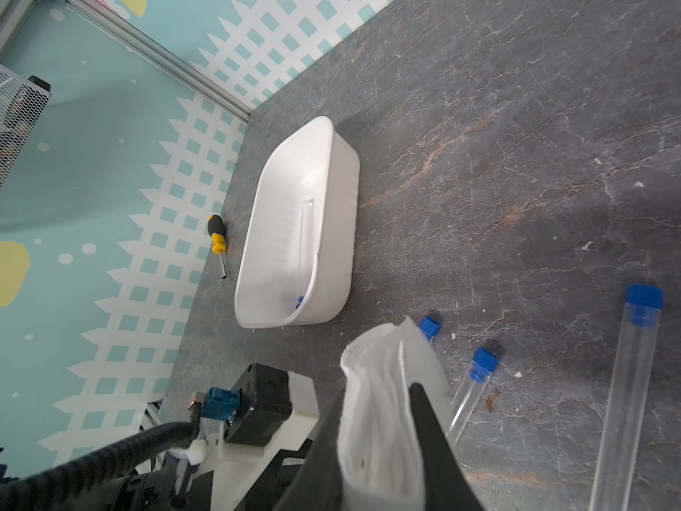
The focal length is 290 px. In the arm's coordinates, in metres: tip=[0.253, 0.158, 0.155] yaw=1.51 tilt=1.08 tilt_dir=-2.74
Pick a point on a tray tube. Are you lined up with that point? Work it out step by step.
Tray tube: at (304, 239)
Going straight down, the gripper lands at: (514, 405)
Gap right in the image ≈ -0.251 m
Gap up in the image ≈ 0.196 m
Image right, in the arm's axes = (cos(yaw), sin(yaw)) = (cos(1.51), sin(1.51)) = (0.061, 0.998)
Image up, in the arm's axes = (-sin(yaw), cos(yaw)) = (-0.998, 0.061)
Move = gap right · image right + gap up · image up = -0.251 · (0.061, 0.998) + 0.196 · (-0.998, 0.061) = (-0.211, -0.239) m
New position = tip + move = (0.253, 0.158) + (-0.211, -0.239) = (0.042, -0.081) m
Length of the move = √((-0.211)² + (-0.239)²) = 0.319 m
Lined up (within 0.02 m)? 0.319 ≥ 0.02, so no
